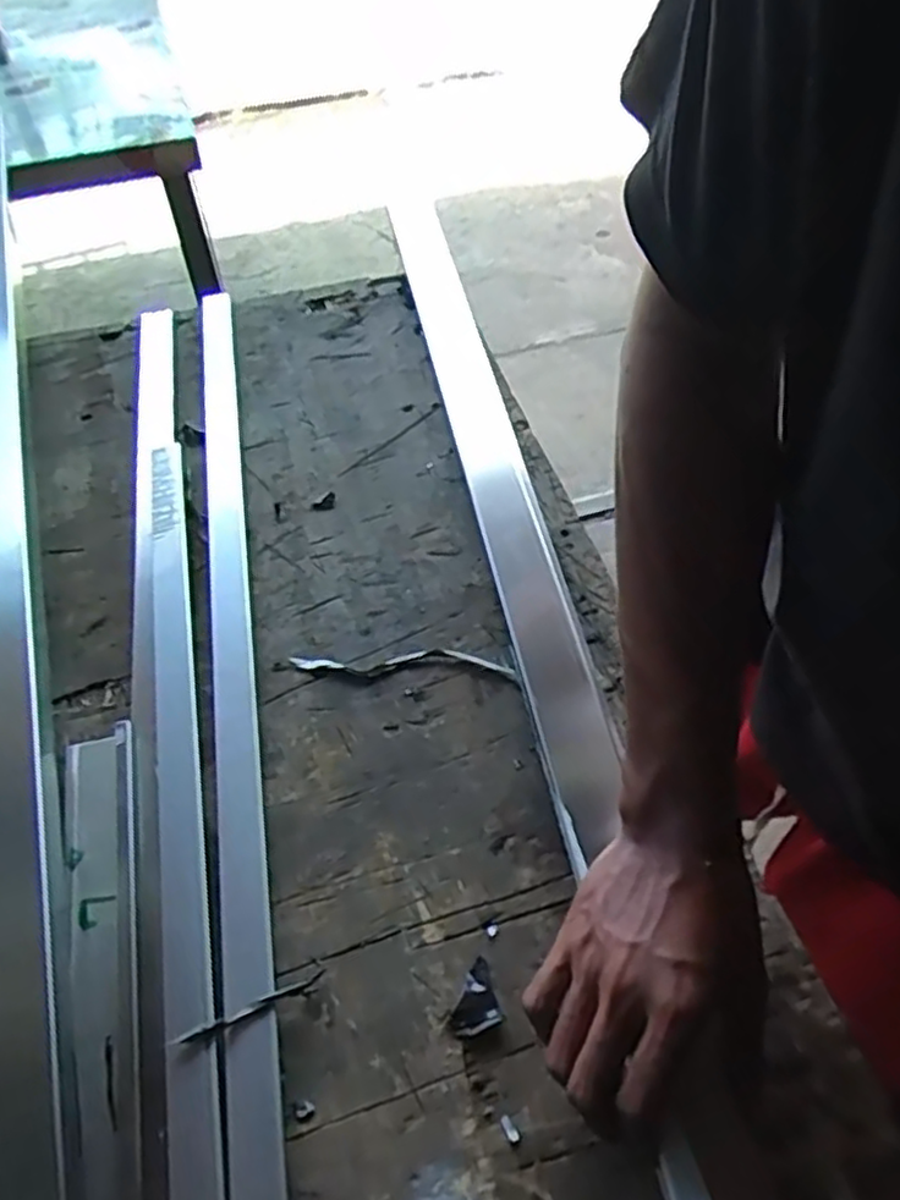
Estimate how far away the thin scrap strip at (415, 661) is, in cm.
56.2
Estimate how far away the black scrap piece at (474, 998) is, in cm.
43.4
